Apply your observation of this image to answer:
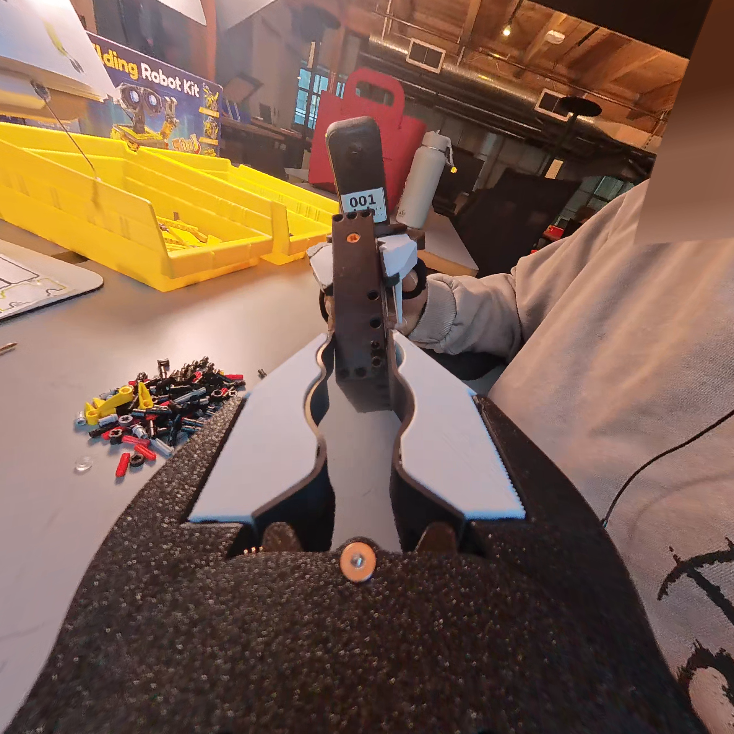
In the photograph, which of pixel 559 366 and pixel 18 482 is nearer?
pixel 18 482

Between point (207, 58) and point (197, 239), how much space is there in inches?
15.10

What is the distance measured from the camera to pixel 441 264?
72.1cm

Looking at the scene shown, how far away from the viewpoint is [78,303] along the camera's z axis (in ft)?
1.011

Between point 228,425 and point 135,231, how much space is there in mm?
356

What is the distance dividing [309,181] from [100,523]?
3.645 ft

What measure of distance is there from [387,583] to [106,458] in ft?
0.738

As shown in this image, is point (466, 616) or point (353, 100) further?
point (353, 100)

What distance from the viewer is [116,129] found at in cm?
49.0

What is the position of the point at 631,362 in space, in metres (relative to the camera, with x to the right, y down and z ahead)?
(0.192, -0.003, 0.224)

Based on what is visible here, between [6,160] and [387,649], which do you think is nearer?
[387,649]

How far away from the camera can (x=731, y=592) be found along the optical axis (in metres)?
0.146

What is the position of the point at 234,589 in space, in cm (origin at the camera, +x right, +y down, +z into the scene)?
(-2.1, 3.5, 4.9)

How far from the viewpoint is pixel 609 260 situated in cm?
27.7

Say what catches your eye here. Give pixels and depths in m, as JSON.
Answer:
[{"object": "grey table", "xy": [198, 317], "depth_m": 0.349}, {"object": "red bag", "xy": [403, 145], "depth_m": 0.966}, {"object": "printed box", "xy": [159, 99], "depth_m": 0.519}, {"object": "bottle", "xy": [421, 182], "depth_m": 0.904}]

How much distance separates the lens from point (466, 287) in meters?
0.379

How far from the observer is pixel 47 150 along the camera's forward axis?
0.421 metres

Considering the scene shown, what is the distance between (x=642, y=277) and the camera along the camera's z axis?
24.3 centimetres
